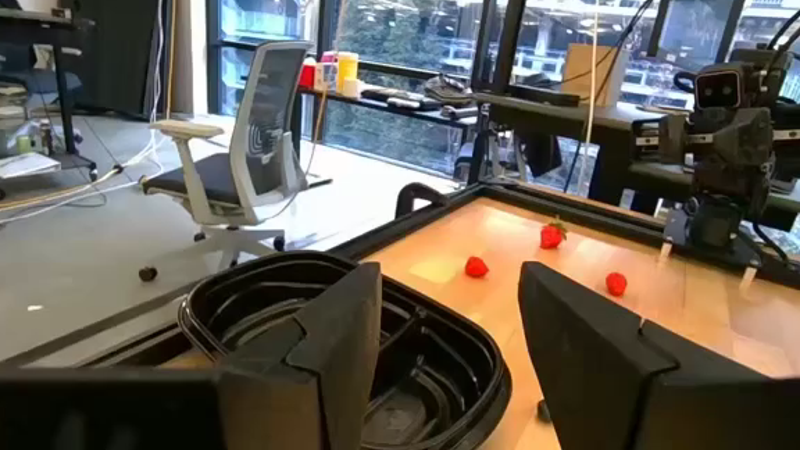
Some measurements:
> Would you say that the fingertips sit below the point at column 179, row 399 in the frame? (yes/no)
No.
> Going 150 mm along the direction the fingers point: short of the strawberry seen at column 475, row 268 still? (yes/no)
yes
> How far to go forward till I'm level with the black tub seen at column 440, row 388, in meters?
Estimated 0.164 m.
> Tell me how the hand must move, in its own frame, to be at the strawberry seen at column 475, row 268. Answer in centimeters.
It's 6.5 cm right, 19.1 cm down and 36.9 cm forward in the gripper's frame.
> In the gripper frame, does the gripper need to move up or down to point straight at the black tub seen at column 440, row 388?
In the gripper's frame, pointing straight at the black tub seen at column 440, row 388 requires the gripper to move down.
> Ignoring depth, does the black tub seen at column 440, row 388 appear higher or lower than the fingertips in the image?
The black tub seen at column 440, row 388 is lower in the image.
